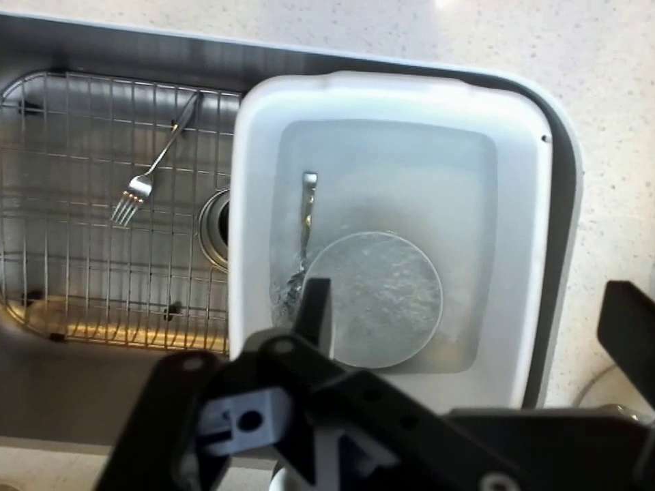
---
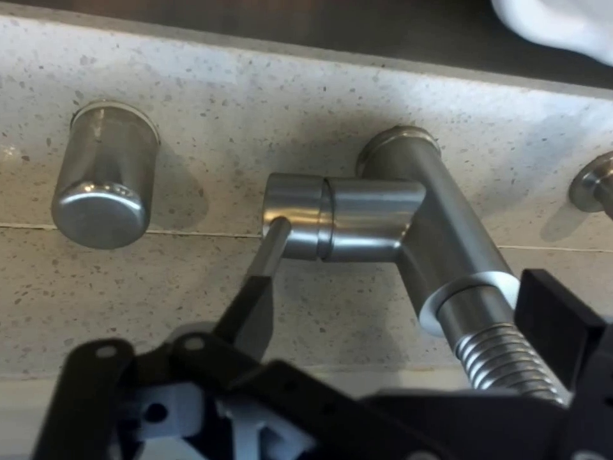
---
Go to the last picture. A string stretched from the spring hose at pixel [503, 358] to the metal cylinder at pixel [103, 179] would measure 0.182 meters.
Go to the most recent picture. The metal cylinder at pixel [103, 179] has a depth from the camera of 0.206 meters.
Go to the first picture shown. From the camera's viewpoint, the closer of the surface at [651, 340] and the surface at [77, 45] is the surface at [651, 340].
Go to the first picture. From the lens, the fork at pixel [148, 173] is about 0.691 meters away.
